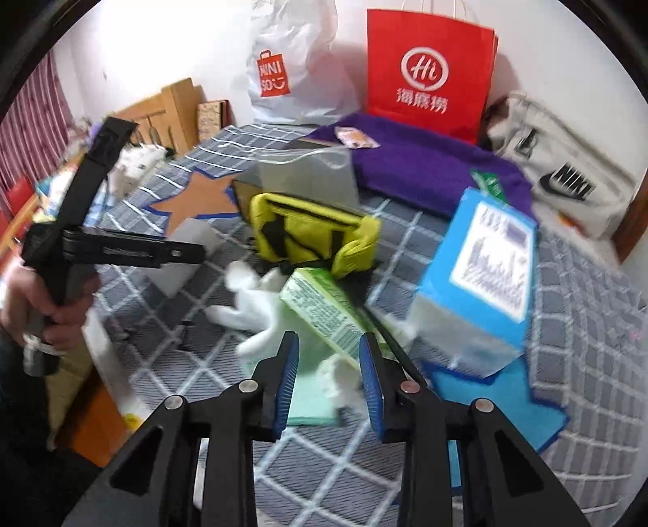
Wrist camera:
The Euclidean distance from the blue tissue box at [481, 276] to the white glove at [251, 300] measures 15.8 cm.
As far as I can tell, the point at [301, 418] is 14.5 cm from the camera.
The blue tissue box at [481, 276] is at a depth of 15.3 cm.
The depth of the white glove at [251, 300] is 15.3 cm.
The distance from the camera to the pale green cloth at [307, 401] comes out to 15.2 cm.
The distance between the lens and the purple towel at [425, 161] is 35.8 cm.
